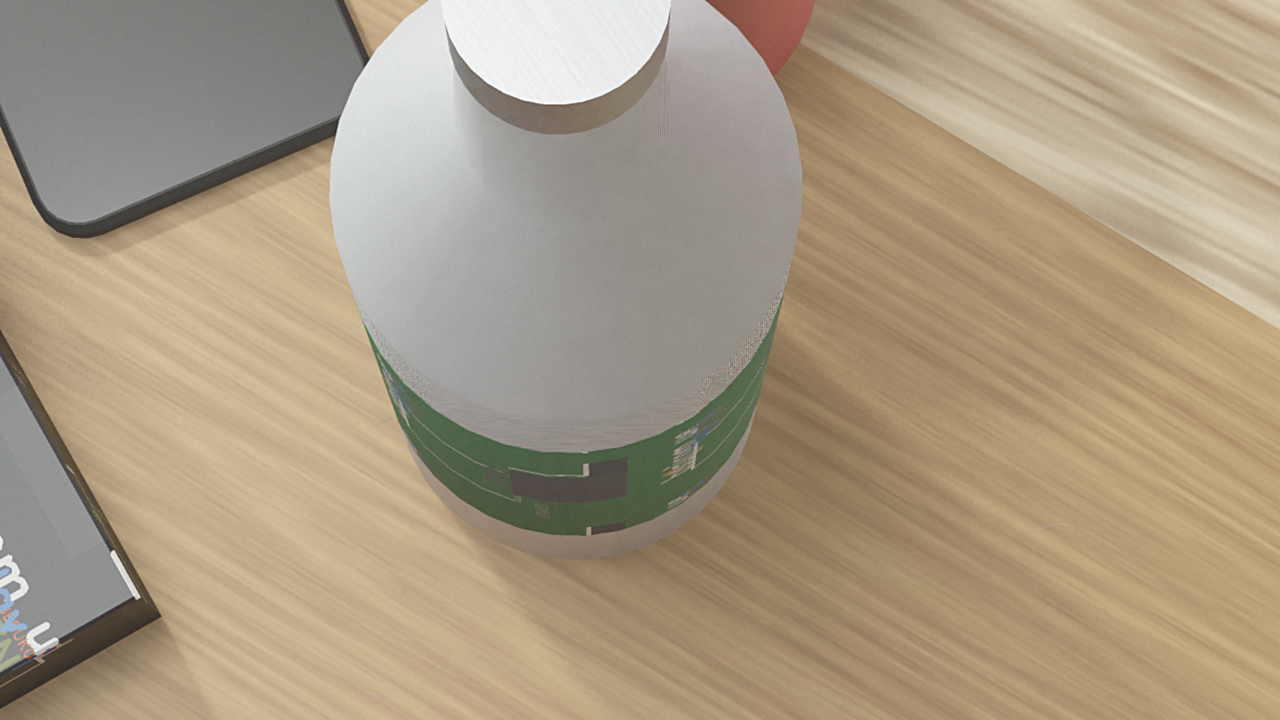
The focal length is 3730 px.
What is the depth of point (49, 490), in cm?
73.9
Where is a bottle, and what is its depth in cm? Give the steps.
Pixel: (569, 257)
Edge pixels: (349, 280), (786, 280)
Size in pixels = 786 − 349 = 437 px
True size ≈ 7.0 cm
Distance = focal length × true size / size in pixels = 3730 × 7.0 / 437 = 59.7 cm
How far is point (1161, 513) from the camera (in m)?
0.778
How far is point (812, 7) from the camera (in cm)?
78.7
